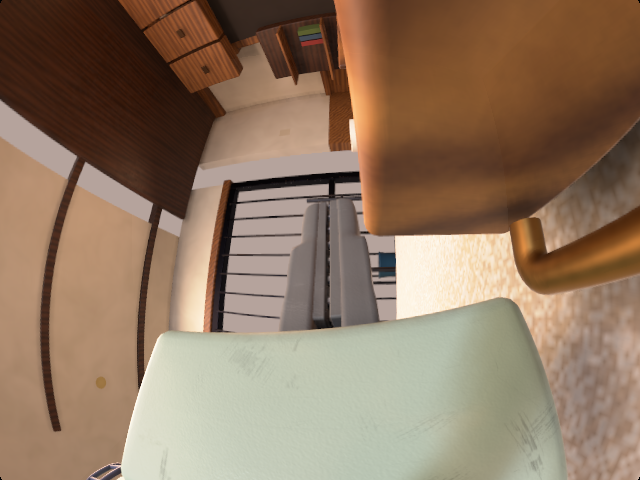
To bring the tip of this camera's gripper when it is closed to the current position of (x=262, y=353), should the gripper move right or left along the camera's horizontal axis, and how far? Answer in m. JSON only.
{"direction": "left", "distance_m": 0.017}

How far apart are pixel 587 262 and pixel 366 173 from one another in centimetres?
3.7

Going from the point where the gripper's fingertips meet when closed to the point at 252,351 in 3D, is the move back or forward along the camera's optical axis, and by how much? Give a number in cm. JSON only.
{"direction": "back", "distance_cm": 9.0}

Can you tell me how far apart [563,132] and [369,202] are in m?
0.04

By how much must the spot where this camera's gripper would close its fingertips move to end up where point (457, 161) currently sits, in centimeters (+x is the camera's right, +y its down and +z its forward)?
(1.3, 1.7, -10.4)

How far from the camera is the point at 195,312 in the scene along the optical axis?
86.00 inches

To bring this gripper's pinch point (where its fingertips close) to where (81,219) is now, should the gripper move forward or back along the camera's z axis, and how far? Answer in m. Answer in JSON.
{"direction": "forward", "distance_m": 1.112}

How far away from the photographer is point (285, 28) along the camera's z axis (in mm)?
1573

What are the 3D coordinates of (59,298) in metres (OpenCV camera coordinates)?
(-1.957, 0.439, 0.989)

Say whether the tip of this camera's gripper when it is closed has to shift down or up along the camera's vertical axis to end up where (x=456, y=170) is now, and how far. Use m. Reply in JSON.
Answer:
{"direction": "down", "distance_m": 0.018}

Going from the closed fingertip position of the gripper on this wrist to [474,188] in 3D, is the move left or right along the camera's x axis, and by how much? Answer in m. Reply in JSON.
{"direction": "right", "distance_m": 0.020}

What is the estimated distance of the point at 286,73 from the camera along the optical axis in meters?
2.11

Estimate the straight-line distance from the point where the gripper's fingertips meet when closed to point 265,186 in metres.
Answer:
2.47

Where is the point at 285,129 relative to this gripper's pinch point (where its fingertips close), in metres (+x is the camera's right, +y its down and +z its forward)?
(-0.417, -1.286, 2.498)

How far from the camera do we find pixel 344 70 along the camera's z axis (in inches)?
91.65

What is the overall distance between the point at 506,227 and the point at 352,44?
59 millimetres

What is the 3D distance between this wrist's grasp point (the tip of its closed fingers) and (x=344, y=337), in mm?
102

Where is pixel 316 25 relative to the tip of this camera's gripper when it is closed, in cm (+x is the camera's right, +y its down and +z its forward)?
(-3.7, -184.3, 137.2)

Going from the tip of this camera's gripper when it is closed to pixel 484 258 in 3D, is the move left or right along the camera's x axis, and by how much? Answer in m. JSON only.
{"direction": "right", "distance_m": 0.090}

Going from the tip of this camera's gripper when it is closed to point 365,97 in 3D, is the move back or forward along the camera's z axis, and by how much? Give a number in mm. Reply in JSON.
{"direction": "back", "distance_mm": 111}
